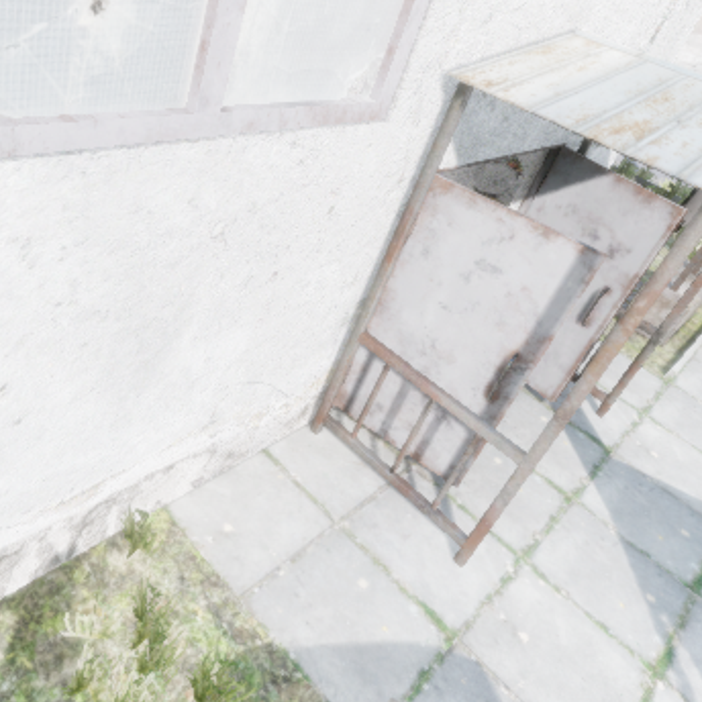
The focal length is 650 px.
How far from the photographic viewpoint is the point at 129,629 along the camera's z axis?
3.72 m

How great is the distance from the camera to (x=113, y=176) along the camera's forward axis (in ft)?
7.61

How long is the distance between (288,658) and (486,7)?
12.8 ft

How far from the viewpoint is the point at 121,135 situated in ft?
7.46

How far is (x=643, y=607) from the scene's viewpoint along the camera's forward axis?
17.7 feet

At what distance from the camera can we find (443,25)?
346cm

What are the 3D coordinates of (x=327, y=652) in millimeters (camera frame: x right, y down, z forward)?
(-184, 1757, 4117)

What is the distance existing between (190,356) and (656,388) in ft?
20.4

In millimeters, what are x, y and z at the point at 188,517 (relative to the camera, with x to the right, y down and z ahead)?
(-1122, 1105, 4421)

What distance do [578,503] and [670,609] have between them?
932 millimetres

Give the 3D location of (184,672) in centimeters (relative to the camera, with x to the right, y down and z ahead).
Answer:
(-94, 174, 368)

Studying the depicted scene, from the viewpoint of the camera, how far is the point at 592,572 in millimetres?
5471

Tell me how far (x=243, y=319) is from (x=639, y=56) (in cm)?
320

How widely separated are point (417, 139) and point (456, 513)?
2.90 metres

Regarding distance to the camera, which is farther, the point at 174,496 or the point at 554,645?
the point at 554,645

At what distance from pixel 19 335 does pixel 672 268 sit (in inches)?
124

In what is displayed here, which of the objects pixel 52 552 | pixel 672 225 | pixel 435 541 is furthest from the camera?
pixel 672 225

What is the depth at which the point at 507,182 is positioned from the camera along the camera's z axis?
8.58 metres

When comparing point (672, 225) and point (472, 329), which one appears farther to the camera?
point (672, 225)

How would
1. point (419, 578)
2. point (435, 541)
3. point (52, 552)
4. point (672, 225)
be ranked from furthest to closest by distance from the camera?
point (672, 225)
point (435, 541)
point (419, 578)
point (52, 552)

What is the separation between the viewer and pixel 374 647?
14.0 feet

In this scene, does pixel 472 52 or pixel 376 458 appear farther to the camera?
pixel 376 458

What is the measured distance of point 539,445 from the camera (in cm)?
433
